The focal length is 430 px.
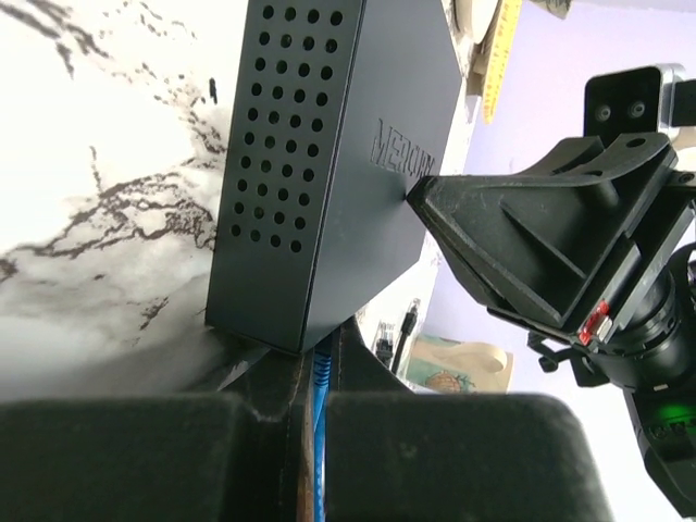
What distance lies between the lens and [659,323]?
0.693 feet

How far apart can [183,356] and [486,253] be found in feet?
0.383

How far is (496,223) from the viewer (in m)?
0.168

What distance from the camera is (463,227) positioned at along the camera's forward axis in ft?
0.528

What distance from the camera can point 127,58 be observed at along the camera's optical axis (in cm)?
6.3

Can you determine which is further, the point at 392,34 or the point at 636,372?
the point at 636,372

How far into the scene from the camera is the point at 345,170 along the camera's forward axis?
0.090 m

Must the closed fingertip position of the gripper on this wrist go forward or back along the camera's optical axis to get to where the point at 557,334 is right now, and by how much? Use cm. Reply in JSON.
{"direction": "forward", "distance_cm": 3.2}

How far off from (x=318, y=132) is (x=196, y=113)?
23 mm

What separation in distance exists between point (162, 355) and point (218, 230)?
2.9 cm

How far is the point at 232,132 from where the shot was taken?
0.090m

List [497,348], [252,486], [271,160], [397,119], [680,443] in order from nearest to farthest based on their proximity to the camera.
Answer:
[252,486] < [271,160] < [397,119] < [680,443] < [497,348]

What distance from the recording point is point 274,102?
85mm

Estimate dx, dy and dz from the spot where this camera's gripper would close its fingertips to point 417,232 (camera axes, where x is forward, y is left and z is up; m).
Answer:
(0.046, -0.037, 0.034)

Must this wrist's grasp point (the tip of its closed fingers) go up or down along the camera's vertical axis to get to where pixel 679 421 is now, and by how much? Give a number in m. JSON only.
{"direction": "down", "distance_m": 0.066}

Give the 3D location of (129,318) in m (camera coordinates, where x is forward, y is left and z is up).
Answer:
(0.077, 0.040, -0.009)

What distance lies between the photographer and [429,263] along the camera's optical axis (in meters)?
0.529

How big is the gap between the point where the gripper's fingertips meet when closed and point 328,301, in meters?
0.048

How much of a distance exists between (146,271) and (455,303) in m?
0.666

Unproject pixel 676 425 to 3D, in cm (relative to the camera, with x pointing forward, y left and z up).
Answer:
(23.0, -17.8, -8.7)

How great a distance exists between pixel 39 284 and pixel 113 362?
22 mm

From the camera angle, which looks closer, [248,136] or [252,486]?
[252,486]

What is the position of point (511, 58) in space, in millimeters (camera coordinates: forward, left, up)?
(665, -253, 328)

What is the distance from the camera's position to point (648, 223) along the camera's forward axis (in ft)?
0.629

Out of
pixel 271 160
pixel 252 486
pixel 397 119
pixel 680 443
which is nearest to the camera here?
pixel 252 486

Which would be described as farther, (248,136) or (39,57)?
(248,136)

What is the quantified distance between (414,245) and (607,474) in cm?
64.7
